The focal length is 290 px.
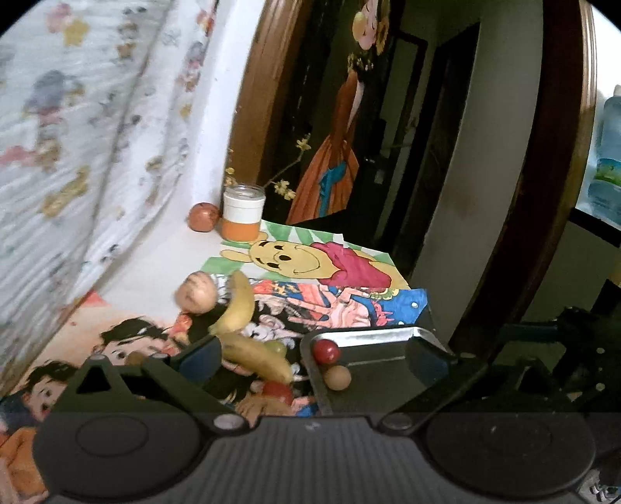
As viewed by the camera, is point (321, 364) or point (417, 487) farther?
point (321, 364)

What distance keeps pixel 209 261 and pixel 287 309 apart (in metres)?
0.176

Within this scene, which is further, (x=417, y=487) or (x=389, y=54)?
(x=389, y=54)

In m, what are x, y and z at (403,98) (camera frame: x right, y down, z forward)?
(0.805, -1.505, 2.126)

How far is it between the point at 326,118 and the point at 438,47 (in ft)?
6.503

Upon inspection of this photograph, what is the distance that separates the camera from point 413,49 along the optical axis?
1896 millimetres

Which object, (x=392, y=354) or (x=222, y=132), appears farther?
(x=222, y=132)

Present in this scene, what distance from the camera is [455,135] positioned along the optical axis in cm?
147.0

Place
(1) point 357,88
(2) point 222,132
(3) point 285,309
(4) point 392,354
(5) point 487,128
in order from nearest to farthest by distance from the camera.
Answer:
(4) point 392,354 < (3) point 285,309 < (2) point 222,132 < (1) point 357,88 < (5) point 487,128

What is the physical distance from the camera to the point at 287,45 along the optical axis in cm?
47.9

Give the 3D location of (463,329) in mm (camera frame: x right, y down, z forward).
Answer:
(615, 246, 1039)

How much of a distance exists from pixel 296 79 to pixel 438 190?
1.272m

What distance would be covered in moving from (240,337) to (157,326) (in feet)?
0.368

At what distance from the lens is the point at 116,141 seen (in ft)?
0.824

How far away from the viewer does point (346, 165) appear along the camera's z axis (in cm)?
126.4

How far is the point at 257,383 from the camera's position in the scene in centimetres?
27.9

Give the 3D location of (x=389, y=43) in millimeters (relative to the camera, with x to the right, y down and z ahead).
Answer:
(403, -1184, 1125)

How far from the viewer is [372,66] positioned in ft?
3.475

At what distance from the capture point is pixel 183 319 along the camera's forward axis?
0.334 meters

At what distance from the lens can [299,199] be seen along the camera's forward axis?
1009 mm

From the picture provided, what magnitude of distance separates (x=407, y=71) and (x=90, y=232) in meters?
2.687

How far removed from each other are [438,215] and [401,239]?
2.931 ft

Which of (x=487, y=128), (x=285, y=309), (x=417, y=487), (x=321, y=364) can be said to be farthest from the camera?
(x=487, y=128)
